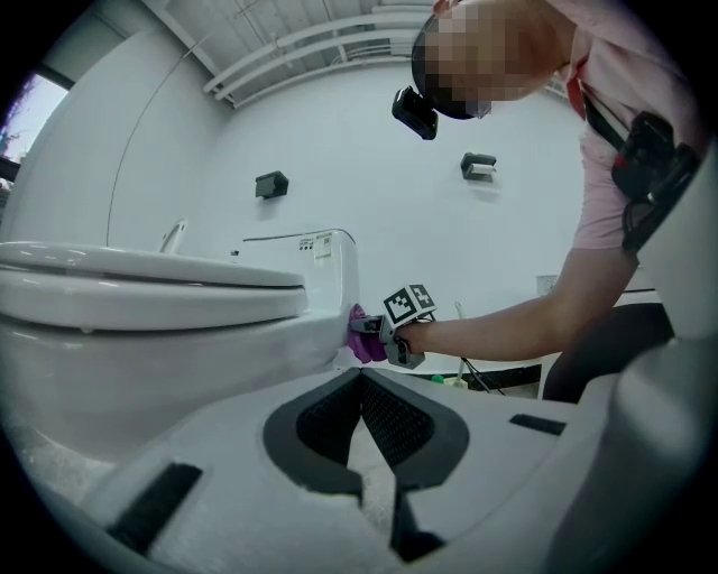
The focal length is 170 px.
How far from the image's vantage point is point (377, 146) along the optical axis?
0.793 metres

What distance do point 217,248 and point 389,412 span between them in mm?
1381

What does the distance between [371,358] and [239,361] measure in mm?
310

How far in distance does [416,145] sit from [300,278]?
99.9 cm

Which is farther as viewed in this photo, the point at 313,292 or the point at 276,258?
the point at 276,258

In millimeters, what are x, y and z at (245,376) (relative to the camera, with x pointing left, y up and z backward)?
(108, -87, -131)

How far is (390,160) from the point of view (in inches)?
30.39

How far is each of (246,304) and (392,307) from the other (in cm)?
24.4

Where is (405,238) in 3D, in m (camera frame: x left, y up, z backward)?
(-0.210, 0.213, -0.734)

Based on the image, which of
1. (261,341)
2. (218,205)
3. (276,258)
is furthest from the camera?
(218,205)

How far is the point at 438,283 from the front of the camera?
0.695m

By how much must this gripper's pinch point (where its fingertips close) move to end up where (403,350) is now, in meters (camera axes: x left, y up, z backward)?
(-0.081, -0.078, -0.212)

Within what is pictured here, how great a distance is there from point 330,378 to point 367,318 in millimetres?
283

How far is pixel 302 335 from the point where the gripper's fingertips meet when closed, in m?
0.146

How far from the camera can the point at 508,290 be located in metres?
0.634

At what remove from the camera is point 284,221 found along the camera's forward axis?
862 mm

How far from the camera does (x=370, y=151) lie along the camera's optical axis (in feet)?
2.614

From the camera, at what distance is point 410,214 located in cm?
73.8

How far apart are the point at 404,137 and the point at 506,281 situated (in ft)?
3.102

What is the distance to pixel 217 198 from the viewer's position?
1.015 m

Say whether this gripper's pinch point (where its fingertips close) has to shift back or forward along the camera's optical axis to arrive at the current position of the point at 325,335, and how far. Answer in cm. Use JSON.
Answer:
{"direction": "forward", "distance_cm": 18.7}

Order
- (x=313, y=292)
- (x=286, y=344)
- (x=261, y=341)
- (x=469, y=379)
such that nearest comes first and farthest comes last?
(x=261, y=341) → (x=286, y=344) → (x=313, y=292) → (x=469, y=379)

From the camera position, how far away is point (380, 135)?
0.795 meters

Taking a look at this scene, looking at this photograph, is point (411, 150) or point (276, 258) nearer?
point (276, 258)

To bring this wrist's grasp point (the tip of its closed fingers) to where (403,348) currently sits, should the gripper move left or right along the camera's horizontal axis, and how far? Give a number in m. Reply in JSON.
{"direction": "right", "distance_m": 0.081}

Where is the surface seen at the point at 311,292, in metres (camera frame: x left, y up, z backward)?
(0.119, -0.017, -0.411)

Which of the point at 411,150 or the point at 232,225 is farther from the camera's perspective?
the point at 232,225
